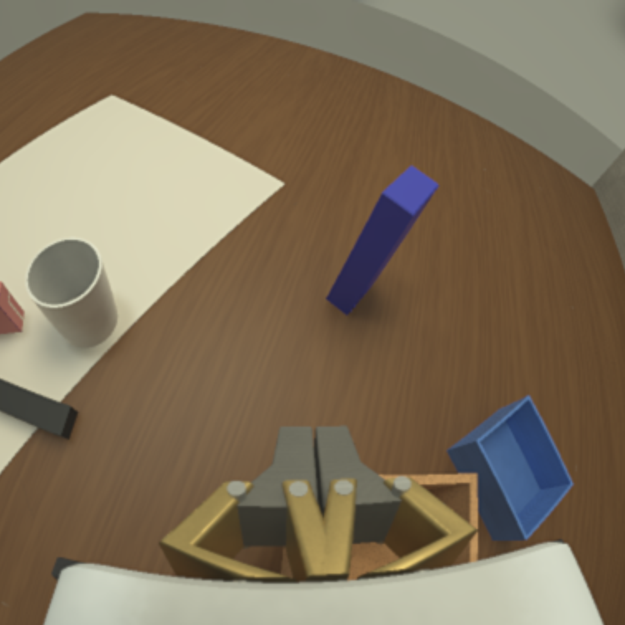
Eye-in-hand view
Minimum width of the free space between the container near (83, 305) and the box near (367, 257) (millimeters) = 140
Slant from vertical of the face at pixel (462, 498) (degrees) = 1
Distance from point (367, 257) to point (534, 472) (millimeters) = 206
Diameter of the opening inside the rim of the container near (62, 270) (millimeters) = 42
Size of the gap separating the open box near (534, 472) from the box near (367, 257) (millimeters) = 117
